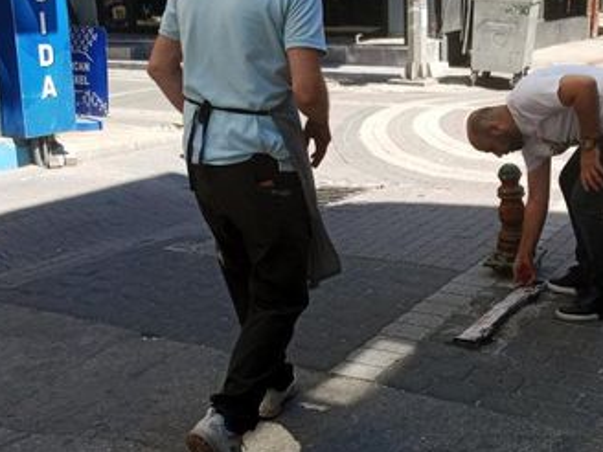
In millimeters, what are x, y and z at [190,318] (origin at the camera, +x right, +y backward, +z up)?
(-565, -4940, -474)

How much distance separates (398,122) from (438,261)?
19.5ft

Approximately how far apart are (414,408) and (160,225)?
354 centimetres

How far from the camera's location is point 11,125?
8.57 meters

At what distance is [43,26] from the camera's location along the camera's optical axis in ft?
27.7

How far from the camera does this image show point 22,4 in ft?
27.0

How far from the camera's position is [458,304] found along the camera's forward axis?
16.3ft

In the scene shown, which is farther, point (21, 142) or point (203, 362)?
point (21, 142)

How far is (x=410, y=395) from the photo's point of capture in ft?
12.9

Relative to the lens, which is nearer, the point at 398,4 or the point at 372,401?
the point at 372,401

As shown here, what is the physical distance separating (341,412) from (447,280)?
174 centimetres

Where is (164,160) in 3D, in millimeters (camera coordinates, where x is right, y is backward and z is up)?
(-1294, -9155, 623)

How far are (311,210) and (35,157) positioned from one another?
6.06 metres

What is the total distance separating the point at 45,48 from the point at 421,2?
751cm

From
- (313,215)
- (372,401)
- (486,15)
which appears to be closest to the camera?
(313,215)

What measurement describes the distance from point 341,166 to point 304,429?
18.2ft

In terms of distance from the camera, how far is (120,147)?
9.58 m

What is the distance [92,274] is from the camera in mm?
5762

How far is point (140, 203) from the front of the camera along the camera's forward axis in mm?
7593

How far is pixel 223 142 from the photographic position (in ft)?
10.3

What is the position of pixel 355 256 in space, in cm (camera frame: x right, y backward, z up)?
(34, -593, -19)

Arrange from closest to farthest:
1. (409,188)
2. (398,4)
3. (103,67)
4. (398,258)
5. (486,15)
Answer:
(398,258) → (409,188) → (103,67) → (486,15) → (398,4)

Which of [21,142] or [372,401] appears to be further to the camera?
[21,142]
